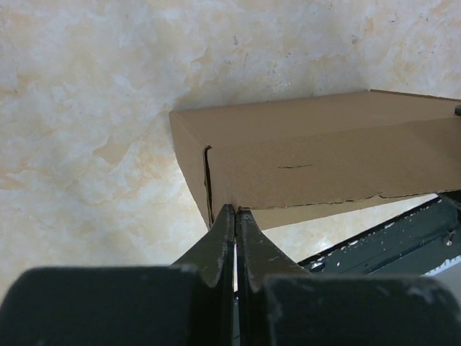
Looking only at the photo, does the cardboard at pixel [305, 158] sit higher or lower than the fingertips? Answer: In the photo, the cardboard at pixel [305, 158] appears higher than the fingertips.
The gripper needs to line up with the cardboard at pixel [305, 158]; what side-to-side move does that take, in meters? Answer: Probably 0.039 m right.
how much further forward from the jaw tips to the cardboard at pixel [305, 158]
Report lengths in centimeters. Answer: 4.0 cm in the pointing direction.
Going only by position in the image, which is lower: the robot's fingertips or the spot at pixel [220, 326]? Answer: In the image, the spot at pixel [220, 326] appears lower than the robot's fingertips.
